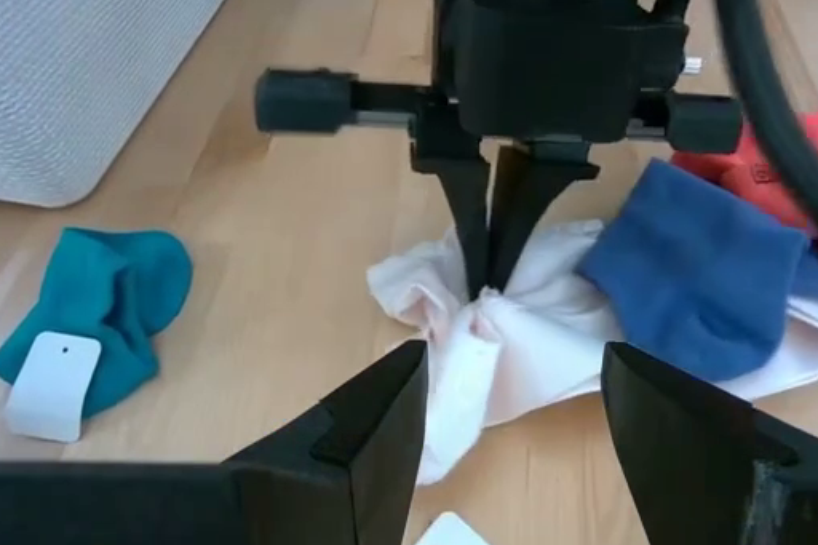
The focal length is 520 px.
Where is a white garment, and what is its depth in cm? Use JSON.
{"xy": [515, 342], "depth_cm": 20.2}
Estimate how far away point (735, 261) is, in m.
0.216
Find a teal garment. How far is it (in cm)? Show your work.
Location: (120, 272)
Opposite edges: (43, 281), (150, 344)
Apparent size = sqrt((150 - 43)^2 + (344 - 281)^2) = 124 px
Actual size: about 6.1 cm
Depth = focal length * actual size / apparent size = 520 * 6.1 / 124 = 25.6 cm
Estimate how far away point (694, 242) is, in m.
0.230
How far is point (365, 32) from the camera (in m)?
0.400
